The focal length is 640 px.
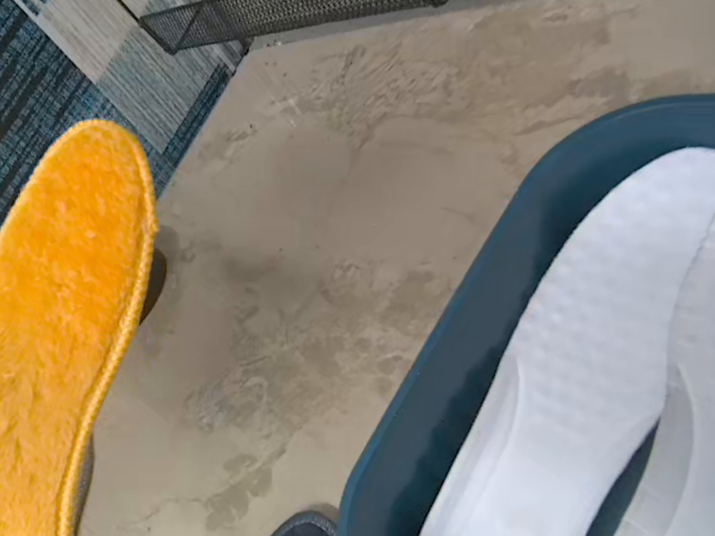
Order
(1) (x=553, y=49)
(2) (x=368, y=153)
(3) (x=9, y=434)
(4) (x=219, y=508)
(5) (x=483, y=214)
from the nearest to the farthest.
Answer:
(3) (x=9, y=434)
(4) (x=219, y=508)
(5) (x=483, y=214)
(1) (x=553, y=49)
(2) (x=368, y=153)

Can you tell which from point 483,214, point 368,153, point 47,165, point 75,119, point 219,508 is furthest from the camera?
point 75,119

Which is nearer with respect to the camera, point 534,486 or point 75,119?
point 534,486

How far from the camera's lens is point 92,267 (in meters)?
0.24

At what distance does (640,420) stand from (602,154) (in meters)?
0.12

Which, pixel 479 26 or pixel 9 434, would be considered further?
pixel 479 26

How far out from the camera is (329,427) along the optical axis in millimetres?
395

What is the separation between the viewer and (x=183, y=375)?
0.49 m

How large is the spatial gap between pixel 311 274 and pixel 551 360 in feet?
0.67

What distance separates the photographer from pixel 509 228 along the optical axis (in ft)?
1.09

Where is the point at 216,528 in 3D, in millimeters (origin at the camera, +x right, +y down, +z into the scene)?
(-92, 159, 392)

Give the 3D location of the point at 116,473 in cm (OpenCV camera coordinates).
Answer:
(-19.3, 15.3, 47.0)

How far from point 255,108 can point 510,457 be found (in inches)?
18.07

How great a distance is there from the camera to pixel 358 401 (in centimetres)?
39.6

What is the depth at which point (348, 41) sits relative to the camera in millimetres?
638

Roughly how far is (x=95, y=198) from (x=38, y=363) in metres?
0.07

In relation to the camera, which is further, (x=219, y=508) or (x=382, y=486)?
(x=219, y=508)

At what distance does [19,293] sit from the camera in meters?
0.25

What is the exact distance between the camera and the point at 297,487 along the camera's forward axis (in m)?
0.38

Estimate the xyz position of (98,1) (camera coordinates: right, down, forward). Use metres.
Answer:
(-0.285, -0.269, 0.686)

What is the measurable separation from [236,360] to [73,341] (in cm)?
24.5

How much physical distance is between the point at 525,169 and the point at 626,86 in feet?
0.22

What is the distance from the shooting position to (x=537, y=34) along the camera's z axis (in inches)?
19.58
